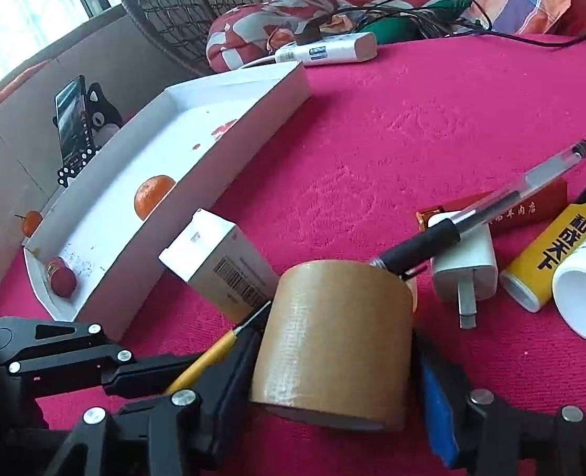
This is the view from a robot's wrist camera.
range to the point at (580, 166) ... 13 cm
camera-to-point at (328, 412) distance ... 8 cm
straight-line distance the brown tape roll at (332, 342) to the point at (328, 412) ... 2 cm
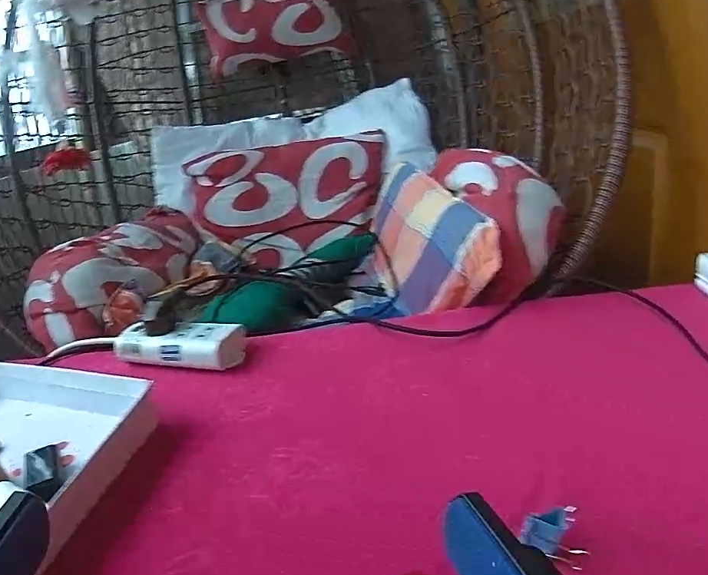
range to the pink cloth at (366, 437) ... 32 cm
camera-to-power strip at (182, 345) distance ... 41 cm
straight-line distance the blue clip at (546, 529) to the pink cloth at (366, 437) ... 15 cm
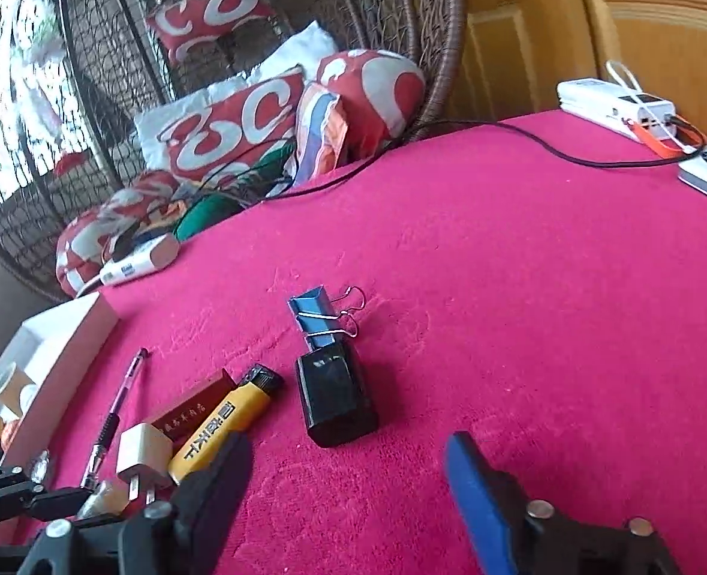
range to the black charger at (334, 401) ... 15 cm
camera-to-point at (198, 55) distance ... 84 cm
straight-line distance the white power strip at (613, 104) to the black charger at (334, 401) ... 39 cm
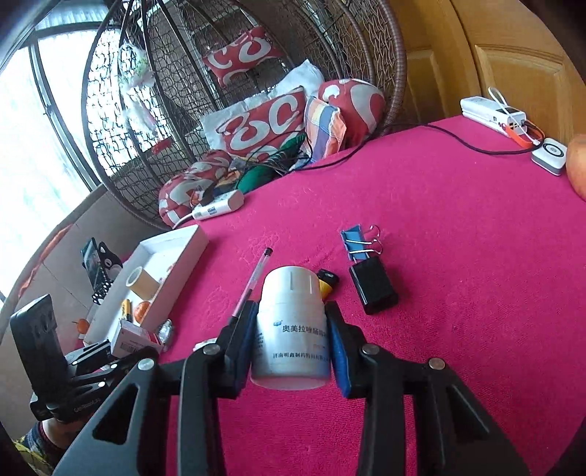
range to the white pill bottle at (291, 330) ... 9 cm
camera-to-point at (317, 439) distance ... 12 cm
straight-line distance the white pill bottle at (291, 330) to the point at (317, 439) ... 11 cm
